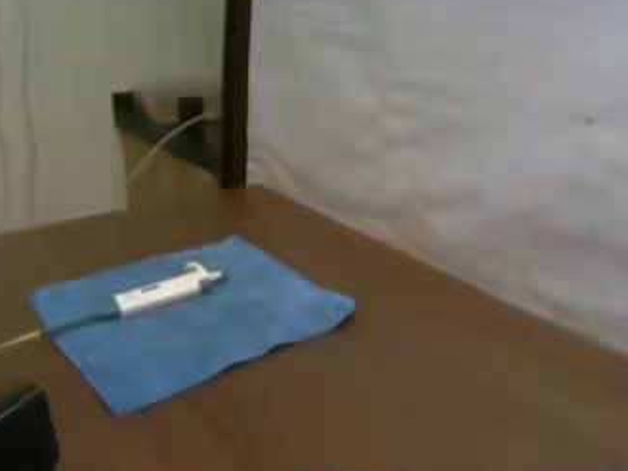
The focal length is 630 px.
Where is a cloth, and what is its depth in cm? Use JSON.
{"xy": [149, 355], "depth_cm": 67.5}
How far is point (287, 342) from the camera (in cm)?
70.8
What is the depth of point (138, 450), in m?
0.543
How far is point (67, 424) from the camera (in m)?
0.573
